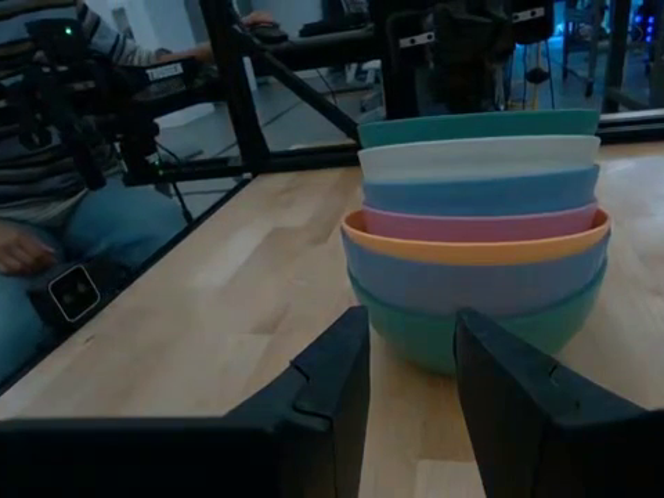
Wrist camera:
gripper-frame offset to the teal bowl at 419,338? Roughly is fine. 2 centimeters to the right, 8 centimeters down, 13 centimeters forward
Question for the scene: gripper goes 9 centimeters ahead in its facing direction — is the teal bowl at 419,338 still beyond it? Yes
